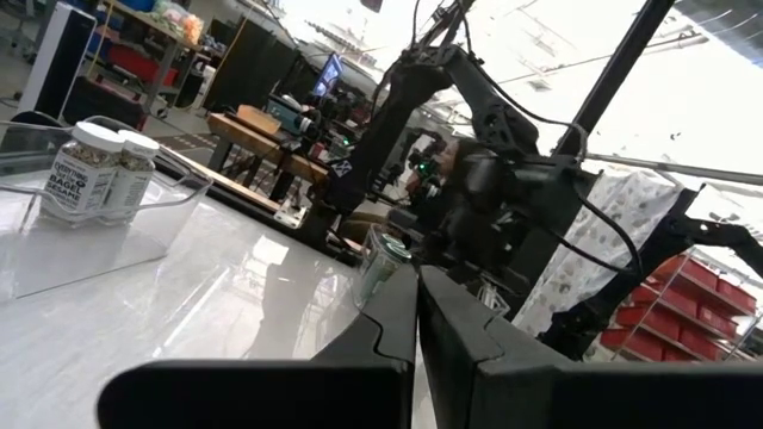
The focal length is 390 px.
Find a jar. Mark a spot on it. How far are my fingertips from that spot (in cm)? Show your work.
Where the fingertips would meet: pixel (420, 285), depth ≈ 11.0 cm
Jar: pixel (84, 171), depth ≈ 40.6 cm
Ahead = object depth − fingertip depth = 40.6 − 11.0 = 29.6 cm
Right of the fingertips ≈ -32.9 cm
Down from the fingertips ≈ -6.9 cm
Distance = √(ahead² + right² + down²) = √(29.6² + (-32.9)² + (-6.9)²) = 44.8 cm
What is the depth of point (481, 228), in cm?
45.1
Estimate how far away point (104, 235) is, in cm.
44.8
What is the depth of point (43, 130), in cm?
46.4
